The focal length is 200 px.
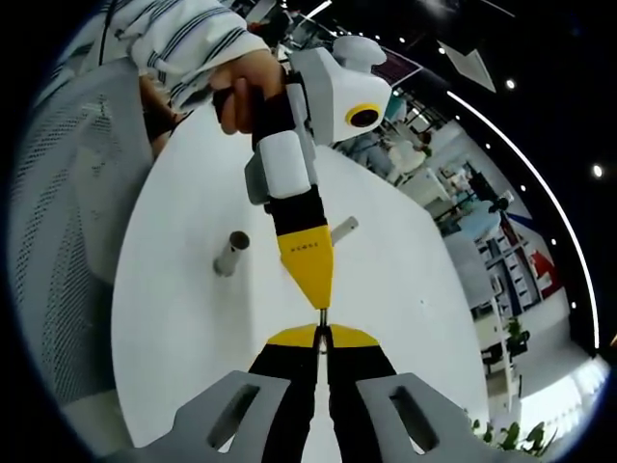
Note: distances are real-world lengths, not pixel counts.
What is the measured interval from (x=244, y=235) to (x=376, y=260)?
312 mm

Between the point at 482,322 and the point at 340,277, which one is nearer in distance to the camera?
the point at 340,277

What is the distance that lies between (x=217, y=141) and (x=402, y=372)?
1.764ft

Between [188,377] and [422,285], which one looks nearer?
[188,377]

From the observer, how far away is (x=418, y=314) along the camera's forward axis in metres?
0.422

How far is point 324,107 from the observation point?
4.56 inches

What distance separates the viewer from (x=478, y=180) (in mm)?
2817

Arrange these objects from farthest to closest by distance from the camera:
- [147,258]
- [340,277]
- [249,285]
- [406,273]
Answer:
[406,273], [340,277], [249,285], [147,258]

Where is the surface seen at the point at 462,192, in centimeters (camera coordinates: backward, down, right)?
(-334.0, -88.2, 291.0)

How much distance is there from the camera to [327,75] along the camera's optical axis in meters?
0.095

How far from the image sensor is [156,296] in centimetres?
14.6

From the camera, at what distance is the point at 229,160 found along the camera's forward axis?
30.4 centimetres

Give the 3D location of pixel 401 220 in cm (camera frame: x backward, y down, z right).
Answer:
(-65.6, -5.3, 28.2)

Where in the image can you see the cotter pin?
(323, 313)

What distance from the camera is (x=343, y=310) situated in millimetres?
292

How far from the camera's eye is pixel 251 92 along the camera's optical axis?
11.0 cm

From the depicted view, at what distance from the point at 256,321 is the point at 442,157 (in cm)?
576.9

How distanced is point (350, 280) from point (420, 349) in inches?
9.73
